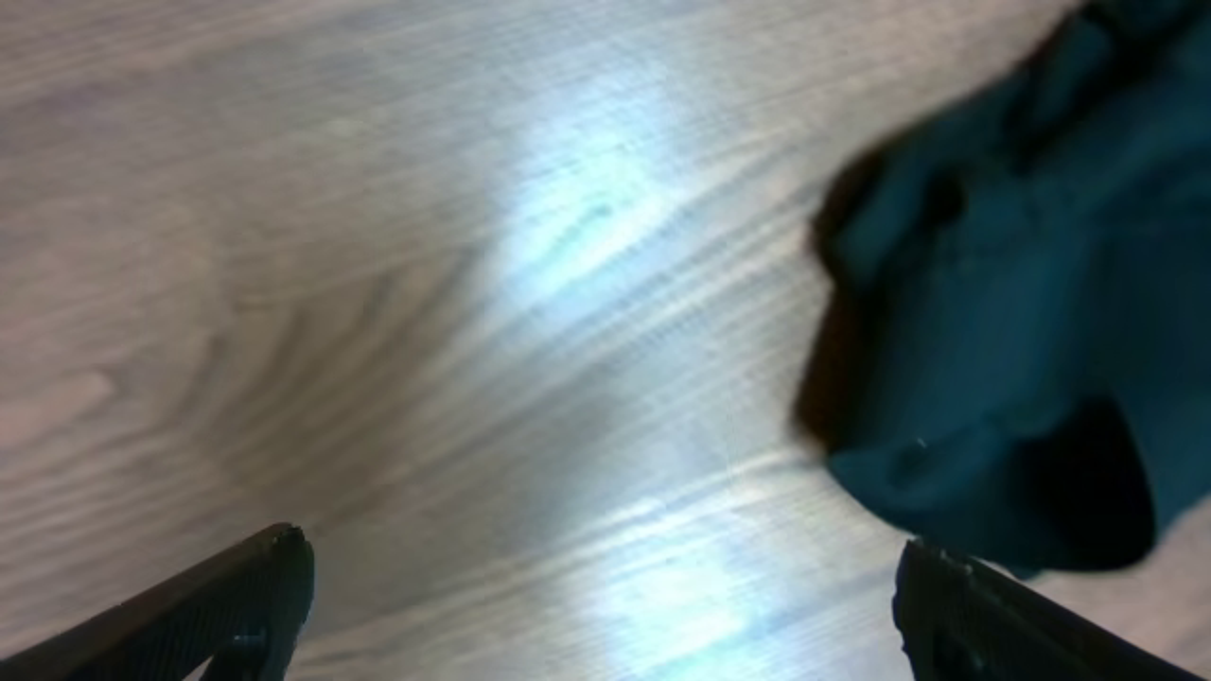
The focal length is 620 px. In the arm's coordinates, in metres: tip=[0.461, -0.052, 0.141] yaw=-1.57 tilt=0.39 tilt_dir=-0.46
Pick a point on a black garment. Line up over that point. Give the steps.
Black garment: at (1024, 360)
Going straight down, the gripper lands at: (536, 387)
Gap right in the picture ≈ 0.205 m
Gap up in the picture ≈ 0.009 m
Picture right, in the arm's axes = (cos(yaw), sin(yaw)) = (cos(-1.57), sin(-1.57)) = (0.001, -1.000)
Picture up, in the arm's axes = (-sin(yaw), cos(yaw)) = (1.000, 0.001)
Move = gap right × picture right + gap up × picture up = 0.205 × (0.001, -1.000) + 0.009 × (1.000, 0.001) = (0.009, -0.205) m
Target = tip + move = (0.461, -0.052) + (0.009, -0.205) = (0.470, -0.257) m
Length of the move = √(0.009² + (-0.205)²) = 0.205 m
Lined up before moving (within 0.02 m)? 0.205 ≥ 0.02, so no
